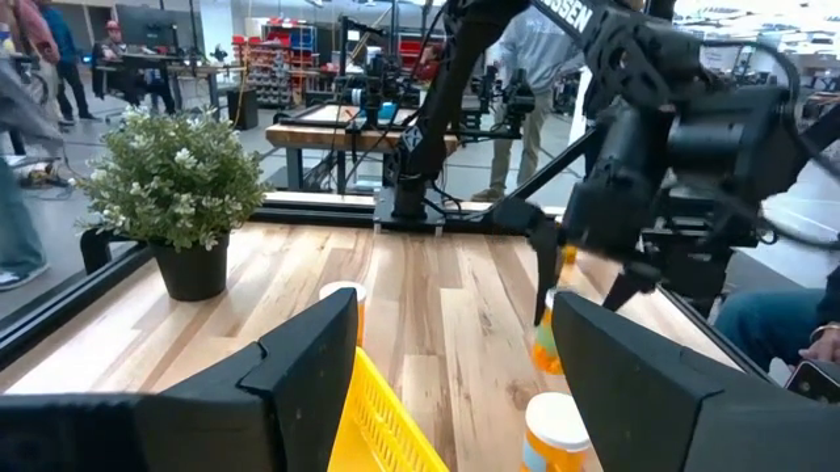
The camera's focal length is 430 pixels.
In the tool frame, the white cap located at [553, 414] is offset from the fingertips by 3.0 inches to the right, 6.0 inches down and 5.1 inches forward.
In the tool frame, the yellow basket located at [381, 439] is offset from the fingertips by 1.6 inches to the left, 7.4 inches down and 5.6 inches forward.
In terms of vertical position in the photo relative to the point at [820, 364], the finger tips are further up.
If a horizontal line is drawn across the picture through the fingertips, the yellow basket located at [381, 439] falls below it.
